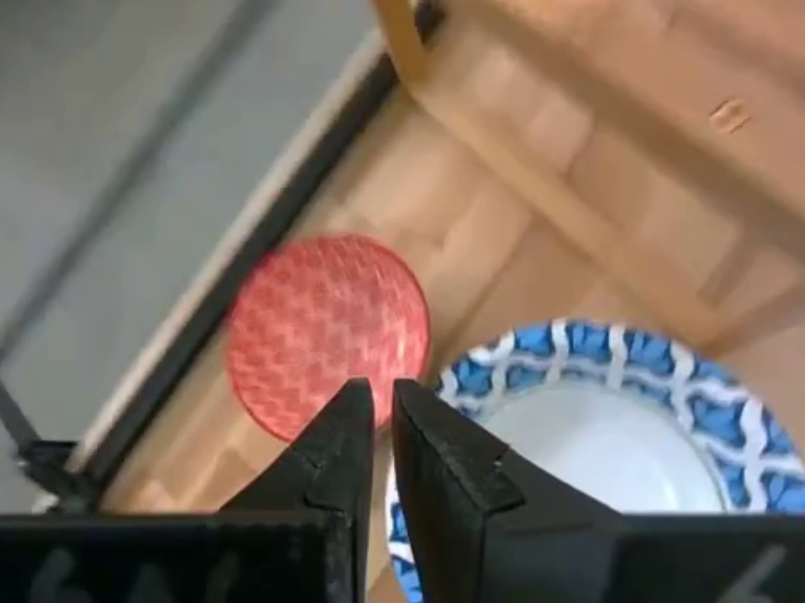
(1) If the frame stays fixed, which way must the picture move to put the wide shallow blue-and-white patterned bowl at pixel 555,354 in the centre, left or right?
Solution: left
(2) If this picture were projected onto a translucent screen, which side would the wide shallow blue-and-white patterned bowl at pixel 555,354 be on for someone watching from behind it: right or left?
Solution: left
